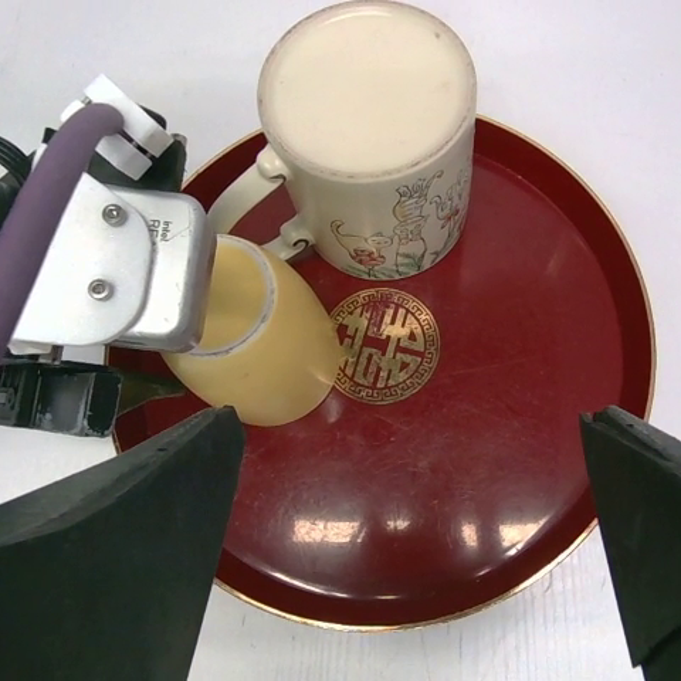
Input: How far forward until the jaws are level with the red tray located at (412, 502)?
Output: roughly 6.4 cm
